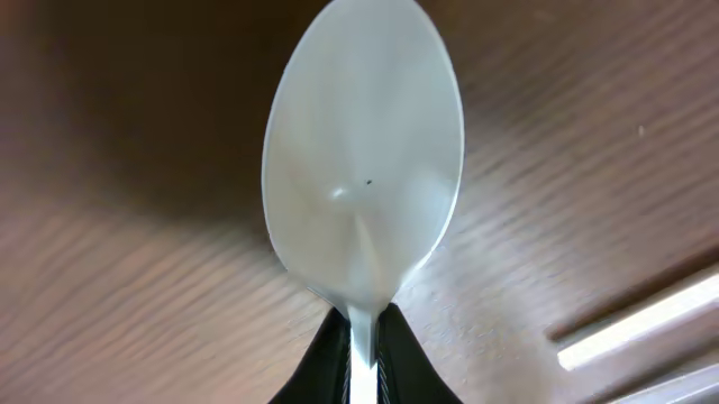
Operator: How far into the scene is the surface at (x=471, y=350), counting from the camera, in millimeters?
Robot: 120 mm
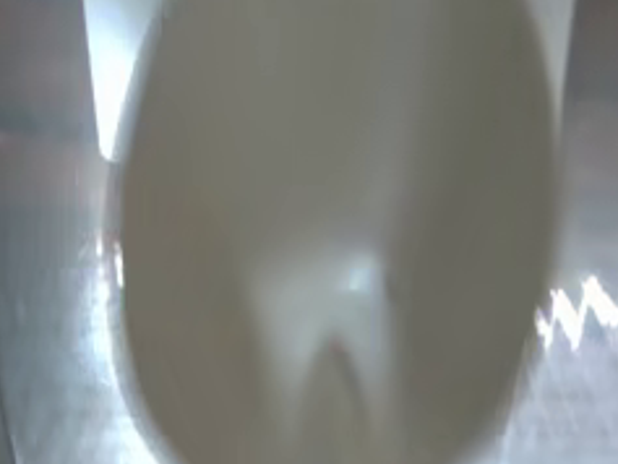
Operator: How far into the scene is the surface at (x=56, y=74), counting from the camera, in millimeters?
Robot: 116 mm
